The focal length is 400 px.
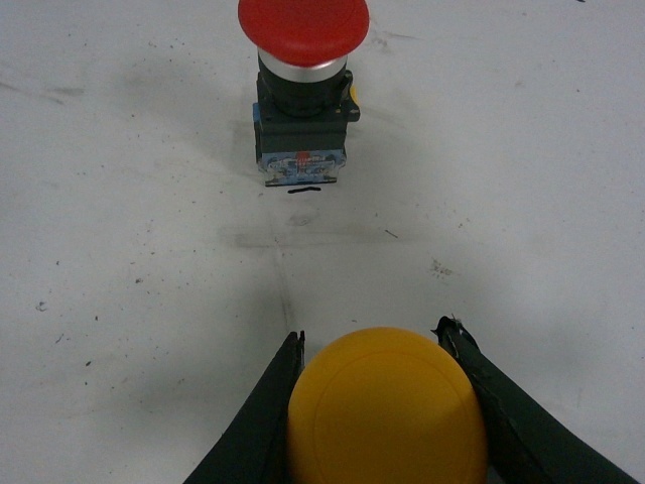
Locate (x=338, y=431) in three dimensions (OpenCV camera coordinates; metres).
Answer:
(0.003, 0.032, 0.068)

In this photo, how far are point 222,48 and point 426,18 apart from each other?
11.7cm

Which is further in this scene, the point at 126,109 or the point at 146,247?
the point at 126,109

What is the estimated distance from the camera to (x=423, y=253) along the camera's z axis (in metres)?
0.17

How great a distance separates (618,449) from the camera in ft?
0.48

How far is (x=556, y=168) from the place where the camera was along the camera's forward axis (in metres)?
0.19

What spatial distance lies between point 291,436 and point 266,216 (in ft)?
0.36

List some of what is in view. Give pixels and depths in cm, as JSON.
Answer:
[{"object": "white table", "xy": [121, 303], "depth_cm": 15.0}, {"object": "red-capped button", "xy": [302, 20], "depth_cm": 11.4}, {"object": "yellow button", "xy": [384, 407], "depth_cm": 7.0}]

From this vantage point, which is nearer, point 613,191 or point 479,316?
point 479,316

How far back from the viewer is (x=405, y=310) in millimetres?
159

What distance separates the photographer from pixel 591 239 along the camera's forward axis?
180 mm

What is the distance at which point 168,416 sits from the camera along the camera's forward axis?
0.449 ft

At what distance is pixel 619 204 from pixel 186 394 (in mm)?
208

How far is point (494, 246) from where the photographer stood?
17.4cm

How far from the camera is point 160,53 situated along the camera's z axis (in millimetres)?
199

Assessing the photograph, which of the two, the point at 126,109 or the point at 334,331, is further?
the point at 126,109

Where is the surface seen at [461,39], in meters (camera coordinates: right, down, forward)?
(0.077, -0.116, 0.223)

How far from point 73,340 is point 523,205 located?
0.19m
